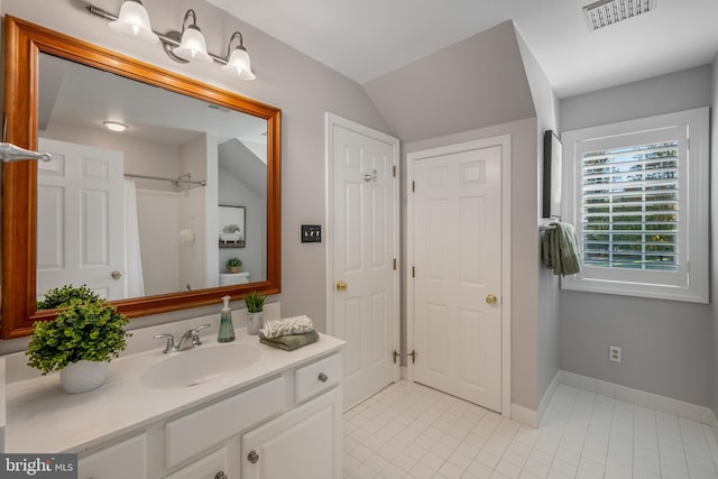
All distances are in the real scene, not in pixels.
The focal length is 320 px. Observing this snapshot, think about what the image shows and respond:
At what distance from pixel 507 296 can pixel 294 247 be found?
153 cm

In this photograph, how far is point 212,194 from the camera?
1.58 metres

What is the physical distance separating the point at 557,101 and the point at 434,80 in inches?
49.4

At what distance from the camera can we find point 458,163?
8.09ft

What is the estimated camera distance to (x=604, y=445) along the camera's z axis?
194 cm

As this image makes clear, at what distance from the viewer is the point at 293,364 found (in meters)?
1.27

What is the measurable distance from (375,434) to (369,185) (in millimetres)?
1745

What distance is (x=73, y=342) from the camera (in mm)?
949

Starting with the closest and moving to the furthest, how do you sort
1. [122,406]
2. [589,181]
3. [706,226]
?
[122,406]
[706,226]
[589,181]

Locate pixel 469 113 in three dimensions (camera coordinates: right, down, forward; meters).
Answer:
(0.80, -0.91, 2.29)

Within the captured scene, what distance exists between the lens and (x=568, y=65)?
2189 millimetres

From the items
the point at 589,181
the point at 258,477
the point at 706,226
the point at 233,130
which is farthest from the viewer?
the point at 589,181

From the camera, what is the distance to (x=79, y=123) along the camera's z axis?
1213 millimetres

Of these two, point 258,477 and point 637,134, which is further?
point 637,134

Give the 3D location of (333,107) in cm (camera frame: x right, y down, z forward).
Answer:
(-18, -92, 219)

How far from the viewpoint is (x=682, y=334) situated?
2.27 m

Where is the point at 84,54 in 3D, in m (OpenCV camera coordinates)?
(-1.05, -0.71, 1.21)

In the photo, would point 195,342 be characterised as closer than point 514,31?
Yes

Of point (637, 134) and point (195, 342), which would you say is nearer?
point (195, 342)

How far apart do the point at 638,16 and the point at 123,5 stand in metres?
2.46

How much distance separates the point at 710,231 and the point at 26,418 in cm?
355

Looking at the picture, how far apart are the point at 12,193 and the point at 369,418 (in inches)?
87.6

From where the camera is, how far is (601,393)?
2.56 m
